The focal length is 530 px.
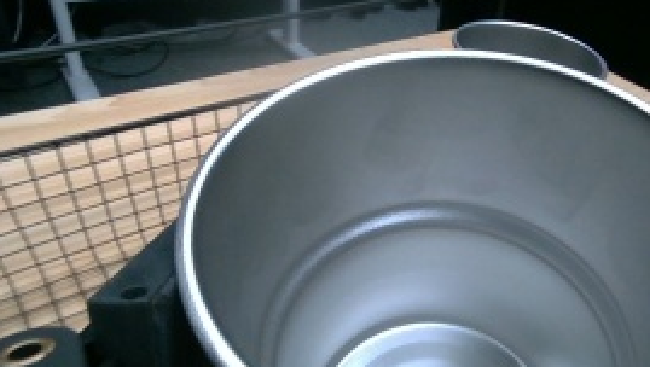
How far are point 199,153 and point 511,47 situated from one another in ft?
0.73

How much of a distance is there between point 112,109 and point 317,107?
0.38 metres

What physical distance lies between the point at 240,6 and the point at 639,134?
2.27 m

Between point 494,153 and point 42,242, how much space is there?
268 millimetres

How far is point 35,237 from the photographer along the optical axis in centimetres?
31.5

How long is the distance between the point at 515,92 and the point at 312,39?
2127 mm

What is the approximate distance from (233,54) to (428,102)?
6.506ft

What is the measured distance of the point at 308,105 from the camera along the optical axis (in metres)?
0.08

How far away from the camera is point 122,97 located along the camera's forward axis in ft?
1.46

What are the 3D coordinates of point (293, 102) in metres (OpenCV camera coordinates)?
(-0.005, -0.012, 0.082)

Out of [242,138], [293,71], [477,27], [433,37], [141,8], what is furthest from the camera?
[141,8]

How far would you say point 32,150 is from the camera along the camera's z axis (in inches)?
10.22

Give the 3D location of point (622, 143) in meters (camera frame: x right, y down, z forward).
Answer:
(0.047, -0.006, 0.079)

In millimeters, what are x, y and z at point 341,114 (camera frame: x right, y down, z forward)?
(3, -11, 88)

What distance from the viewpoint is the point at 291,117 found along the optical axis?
83 mm

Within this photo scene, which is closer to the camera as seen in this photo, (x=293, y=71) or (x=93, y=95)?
(x=293, y=71)

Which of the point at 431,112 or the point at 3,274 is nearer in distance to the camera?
the point at 431,112

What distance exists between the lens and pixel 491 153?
0.09m

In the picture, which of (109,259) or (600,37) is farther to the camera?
(600,37)

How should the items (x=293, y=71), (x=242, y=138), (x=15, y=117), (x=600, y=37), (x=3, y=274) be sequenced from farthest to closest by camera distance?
(x=600, y=37)
(x=293, y=71)
(x=15, y=117)
(x=3, y=274)
(x=242, y=138)

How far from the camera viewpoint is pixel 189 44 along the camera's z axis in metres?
2.04

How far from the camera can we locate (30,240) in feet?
1.03

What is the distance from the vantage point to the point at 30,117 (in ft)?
1.36
